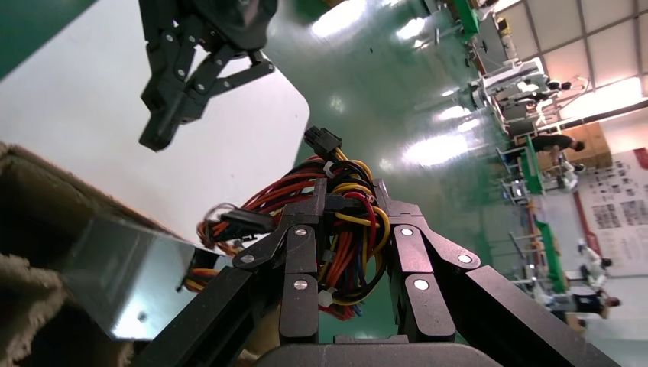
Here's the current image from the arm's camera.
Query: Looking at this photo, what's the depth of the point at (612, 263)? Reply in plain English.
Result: The z-distance from the camera to the point at (612, 263) is 5.07 meters.
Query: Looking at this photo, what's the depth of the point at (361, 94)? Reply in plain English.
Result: The z-distance from the camera to the point at (361, 94) is 2.98 meters.
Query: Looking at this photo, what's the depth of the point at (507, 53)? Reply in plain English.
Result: The z-distance from the camera to the point at (507, 53) is 6.56 meters.
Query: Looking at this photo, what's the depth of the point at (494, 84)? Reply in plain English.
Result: The z-distance from the camera to the point at (494, 84) is 6.14 meters.
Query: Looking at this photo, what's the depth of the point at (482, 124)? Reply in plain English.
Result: The z-distance from the camera to the point at (482, 124) is 6.28 meters.
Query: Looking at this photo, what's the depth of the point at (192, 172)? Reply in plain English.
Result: The z-distance from the camera to the point at (192, 172) is 0.74 meters.
